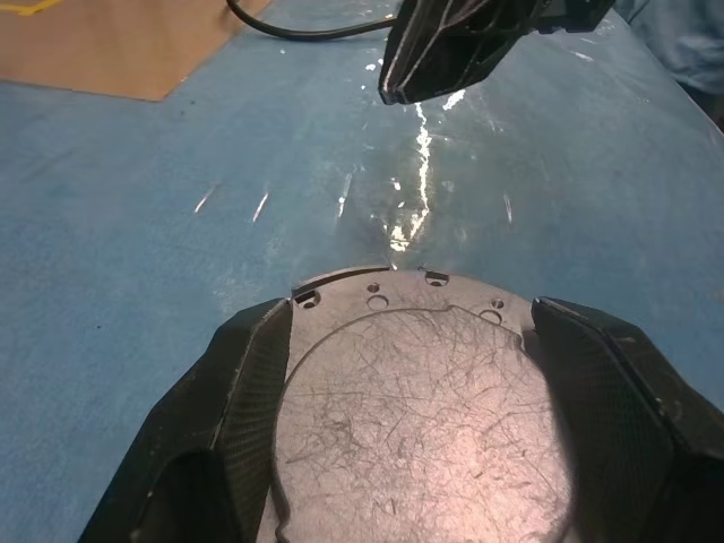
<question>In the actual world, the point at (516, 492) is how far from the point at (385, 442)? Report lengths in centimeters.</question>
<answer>approx 2.4 centimeters</answer>
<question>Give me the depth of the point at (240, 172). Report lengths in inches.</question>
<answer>7.7 inches or so.</answer>
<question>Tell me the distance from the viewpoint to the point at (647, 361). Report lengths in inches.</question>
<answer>Maybe 2.8 inches.</answer>
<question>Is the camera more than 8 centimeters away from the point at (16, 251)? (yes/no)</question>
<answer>Yes</answer>
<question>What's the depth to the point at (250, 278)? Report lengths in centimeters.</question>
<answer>15.3 centimeters from the camera.</answer>
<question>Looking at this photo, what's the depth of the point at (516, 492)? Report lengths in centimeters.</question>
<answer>Estimated at 7.7 centimeters.</answer>
